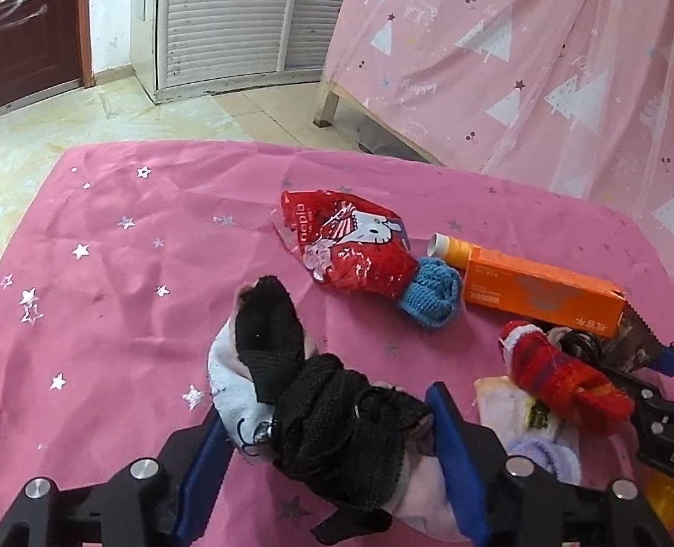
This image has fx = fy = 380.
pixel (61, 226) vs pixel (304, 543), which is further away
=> pixel (61, 226)
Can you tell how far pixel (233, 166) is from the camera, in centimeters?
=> roughly 24.2 cm
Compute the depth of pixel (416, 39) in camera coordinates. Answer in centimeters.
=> roughly 124.5 cm
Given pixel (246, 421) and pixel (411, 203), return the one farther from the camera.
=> pixel (411, 203)
